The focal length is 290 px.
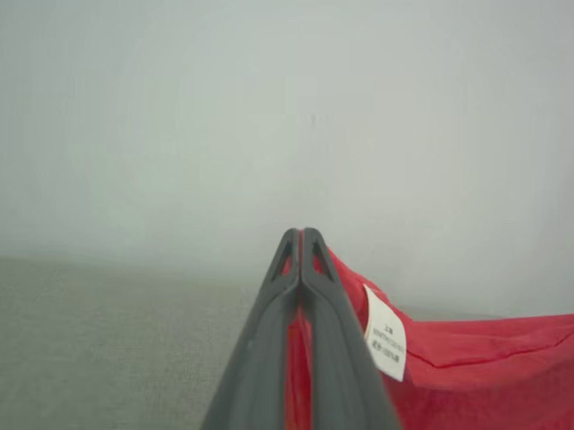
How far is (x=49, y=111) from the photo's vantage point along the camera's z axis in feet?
1.35

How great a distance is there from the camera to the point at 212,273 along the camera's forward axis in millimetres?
563

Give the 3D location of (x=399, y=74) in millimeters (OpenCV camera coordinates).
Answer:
(178, -225, 450)

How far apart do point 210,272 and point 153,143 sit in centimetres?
25.3

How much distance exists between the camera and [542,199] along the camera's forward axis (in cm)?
60.0

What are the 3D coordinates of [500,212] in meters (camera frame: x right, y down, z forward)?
(0.449, -0.006, 0.596)

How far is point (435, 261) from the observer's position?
2.061ft

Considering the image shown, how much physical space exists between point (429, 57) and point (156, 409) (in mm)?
568

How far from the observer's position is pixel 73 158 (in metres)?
0.44

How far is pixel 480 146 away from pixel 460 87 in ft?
0.40

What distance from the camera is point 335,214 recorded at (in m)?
0.54

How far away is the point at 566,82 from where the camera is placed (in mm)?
502

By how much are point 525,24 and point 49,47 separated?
0.73 meters

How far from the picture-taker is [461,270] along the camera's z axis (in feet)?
2.14

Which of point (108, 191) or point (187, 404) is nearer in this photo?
point (187, 404)

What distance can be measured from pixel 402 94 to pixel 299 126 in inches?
6.99

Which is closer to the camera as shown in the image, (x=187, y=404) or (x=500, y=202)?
(x=187, y=404)

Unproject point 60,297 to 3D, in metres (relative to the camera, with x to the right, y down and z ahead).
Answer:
(-0.246, 0.089, 0.319)

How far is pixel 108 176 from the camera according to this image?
1.517 ft

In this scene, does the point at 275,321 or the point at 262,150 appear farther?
the point at 262,150

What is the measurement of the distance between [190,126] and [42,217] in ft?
0.95

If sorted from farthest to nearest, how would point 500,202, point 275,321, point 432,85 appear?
point 500,202 > point 432,85 > point 275,321

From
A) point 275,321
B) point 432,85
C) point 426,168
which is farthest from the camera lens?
point 426,168
